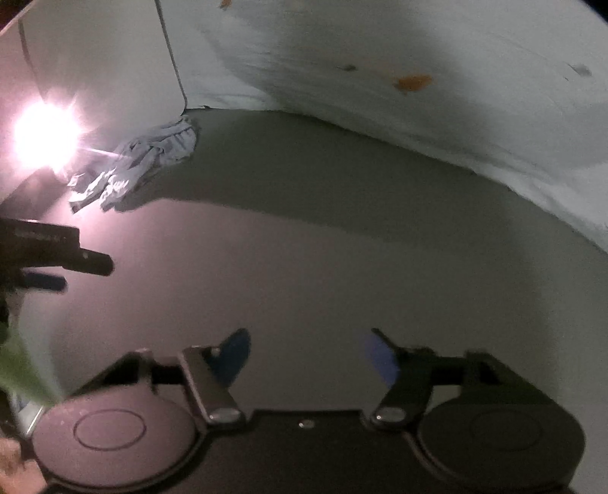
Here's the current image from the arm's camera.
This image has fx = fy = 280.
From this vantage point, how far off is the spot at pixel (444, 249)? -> 0.353 meters
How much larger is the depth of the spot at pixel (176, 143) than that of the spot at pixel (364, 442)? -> 0.515 meters
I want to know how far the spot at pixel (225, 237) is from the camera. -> 0.379 meters
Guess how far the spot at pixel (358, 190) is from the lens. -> 0.431 meters
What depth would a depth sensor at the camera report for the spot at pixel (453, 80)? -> 0.350 meters
